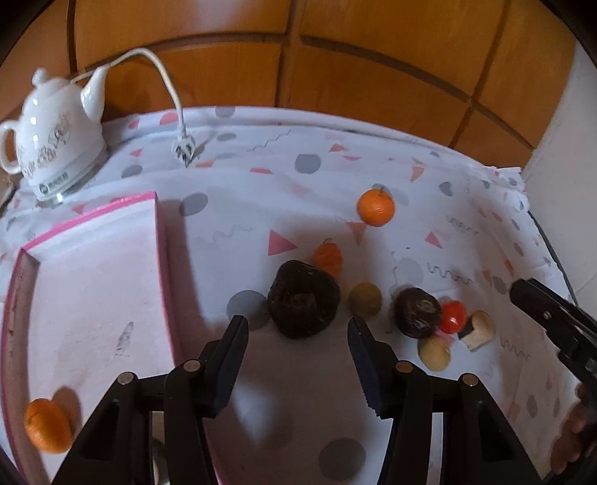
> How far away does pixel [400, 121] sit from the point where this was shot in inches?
14.9 inches.
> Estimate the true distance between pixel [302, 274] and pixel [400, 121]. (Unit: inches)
15.7 inches.
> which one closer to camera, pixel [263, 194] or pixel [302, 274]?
Pixel [302, 274].
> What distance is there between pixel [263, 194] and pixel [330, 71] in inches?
10.1 inches.
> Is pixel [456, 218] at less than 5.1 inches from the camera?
No.
